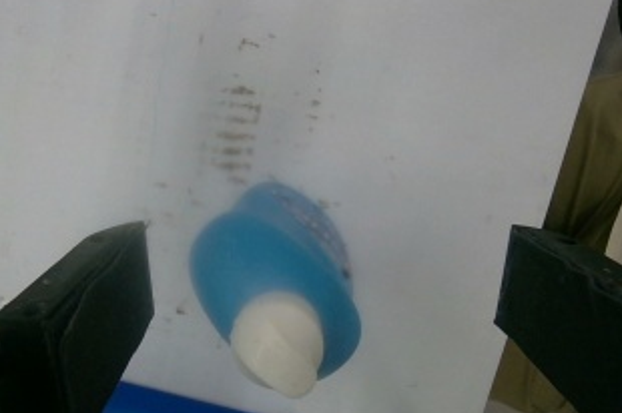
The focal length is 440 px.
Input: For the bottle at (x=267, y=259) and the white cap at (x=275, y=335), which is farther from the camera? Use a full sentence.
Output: When the bottle at (x=267, y=259) and the white cap at (x=275, y=335) are compared by camera distance, the farther is the bottle.
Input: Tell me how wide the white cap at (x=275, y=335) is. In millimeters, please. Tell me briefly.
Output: For the white cap at (x=275, y=335), the width is 33 mm.
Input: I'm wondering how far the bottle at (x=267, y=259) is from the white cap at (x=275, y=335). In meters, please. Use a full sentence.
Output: The distance of the white cap at (x=275, y=335) from the bottle at (x=267, y=259) is about 0.04 m.
